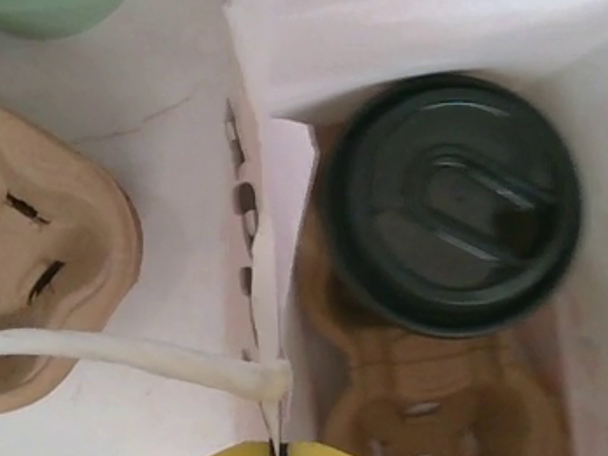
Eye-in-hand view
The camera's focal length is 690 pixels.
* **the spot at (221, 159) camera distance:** 14 in
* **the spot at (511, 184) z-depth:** 9 in
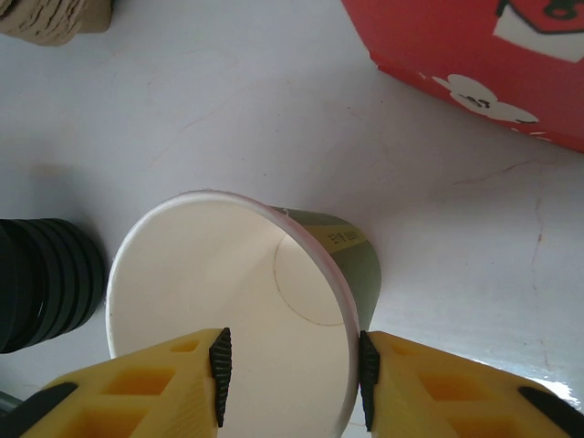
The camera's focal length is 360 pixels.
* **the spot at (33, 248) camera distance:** 9 in
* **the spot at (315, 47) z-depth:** 8 in
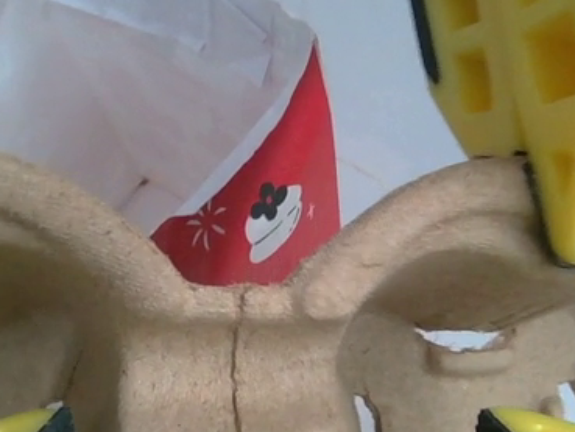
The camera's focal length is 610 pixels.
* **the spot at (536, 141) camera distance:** 3 in
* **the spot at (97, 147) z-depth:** 19 in
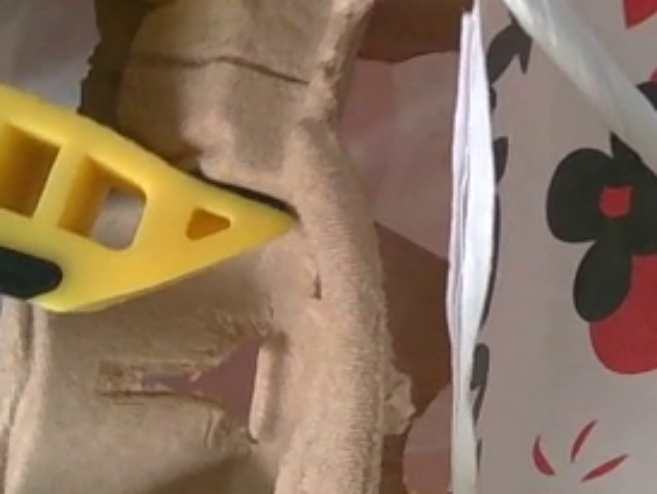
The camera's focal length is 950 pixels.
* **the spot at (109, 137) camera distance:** 5 in
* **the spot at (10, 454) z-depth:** 6 in
